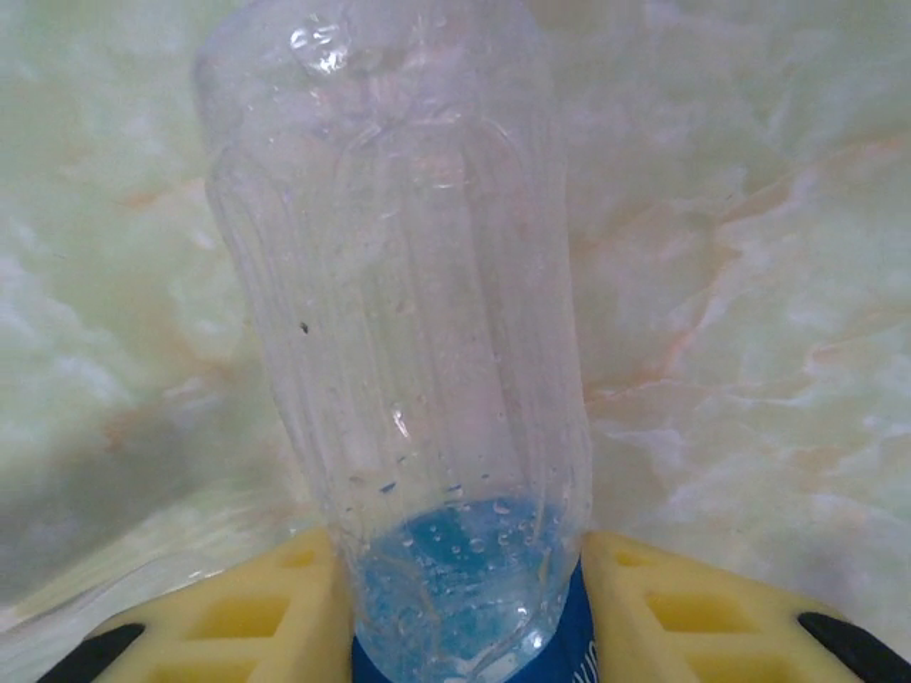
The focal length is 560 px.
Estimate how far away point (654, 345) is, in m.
0.166
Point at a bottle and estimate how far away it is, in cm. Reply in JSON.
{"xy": [385, 143], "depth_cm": 15.4}
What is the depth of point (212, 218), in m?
0.173
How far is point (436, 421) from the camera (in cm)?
15.4
